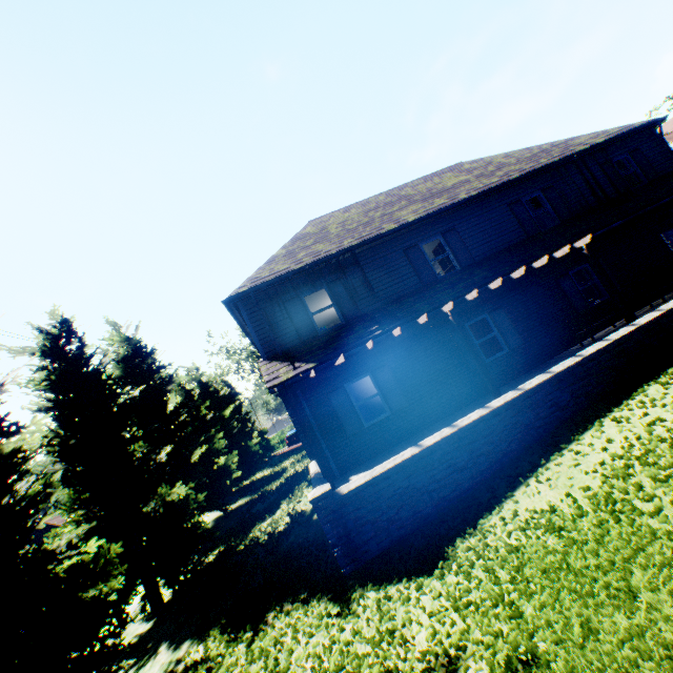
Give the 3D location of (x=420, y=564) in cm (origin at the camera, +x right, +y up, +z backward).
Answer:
(132, -359, -531)

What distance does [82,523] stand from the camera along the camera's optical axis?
1059cm

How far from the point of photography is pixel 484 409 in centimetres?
668

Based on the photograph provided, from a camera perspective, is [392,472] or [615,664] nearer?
[615,664]

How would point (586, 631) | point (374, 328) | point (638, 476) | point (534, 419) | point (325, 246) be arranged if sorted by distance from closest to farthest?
point (586, 631) < point (638, 476) < point (534, 419) < point (374, 328) < point (325, 246)

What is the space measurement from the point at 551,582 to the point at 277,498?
1141 cm

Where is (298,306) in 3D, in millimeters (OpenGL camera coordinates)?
(-1359, 1061, -11914)

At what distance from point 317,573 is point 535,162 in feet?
57.4

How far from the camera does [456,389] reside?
1186 cm

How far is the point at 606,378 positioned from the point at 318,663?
288 inches

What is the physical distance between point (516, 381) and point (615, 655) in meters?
9.85

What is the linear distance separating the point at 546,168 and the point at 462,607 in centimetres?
1585

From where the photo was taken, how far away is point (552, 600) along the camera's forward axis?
3.46 m

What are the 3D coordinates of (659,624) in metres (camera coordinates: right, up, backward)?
(2.66, -2.37, -2.77)

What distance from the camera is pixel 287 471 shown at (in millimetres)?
17062

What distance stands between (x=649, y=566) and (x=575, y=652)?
1.11m

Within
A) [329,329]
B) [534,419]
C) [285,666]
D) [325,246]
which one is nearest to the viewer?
[285,666]

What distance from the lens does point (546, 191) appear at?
14.1m

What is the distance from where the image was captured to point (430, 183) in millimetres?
17562

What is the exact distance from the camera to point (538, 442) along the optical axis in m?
6.38

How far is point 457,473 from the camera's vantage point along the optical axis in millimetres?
6301

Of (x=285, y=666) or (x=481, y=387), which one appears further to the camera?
(x=481, y=387)
